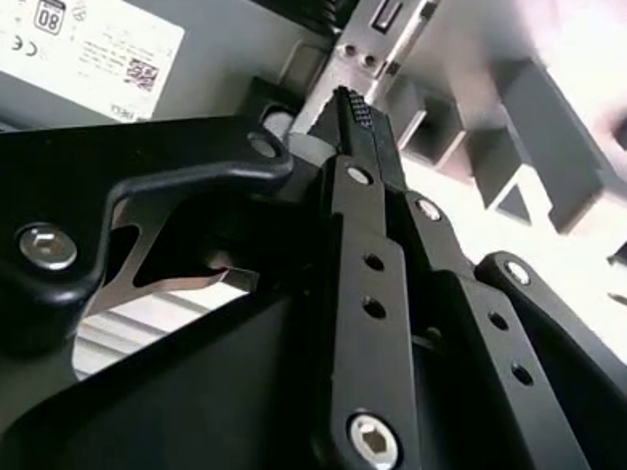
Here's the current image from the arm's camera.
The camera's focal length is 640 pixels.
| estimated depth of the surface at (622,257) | 0.415 m |
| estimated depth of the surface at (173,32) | 0.203 m |
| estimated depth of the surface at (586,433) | 0.100 m |
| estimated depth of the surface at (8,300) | 0.070 m |
